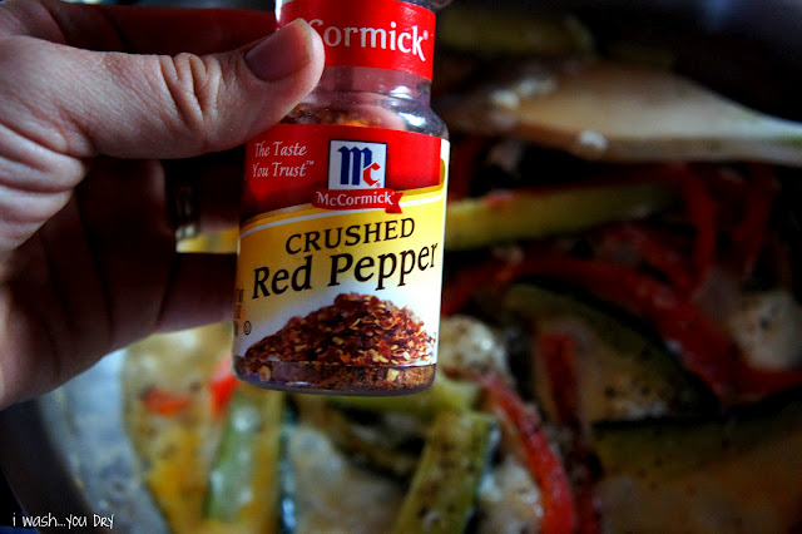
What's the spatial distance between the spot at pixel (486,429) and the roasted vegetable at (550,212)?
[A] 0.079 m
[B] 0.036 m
A
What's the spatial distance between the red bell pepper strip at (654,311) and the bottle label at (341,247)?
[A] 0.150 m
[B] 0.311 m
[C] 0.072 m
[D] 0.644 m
A
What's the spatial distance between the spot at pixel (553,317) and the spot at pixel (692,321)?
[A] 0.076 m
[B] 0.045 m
B
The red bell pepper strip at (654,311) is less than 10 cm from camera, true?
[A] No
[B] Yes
A
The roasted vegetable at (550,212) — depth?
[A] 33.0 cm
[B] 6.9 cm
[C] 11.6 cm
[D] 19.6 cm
A
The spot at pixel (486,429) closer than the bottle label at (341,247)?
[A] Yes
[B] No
B
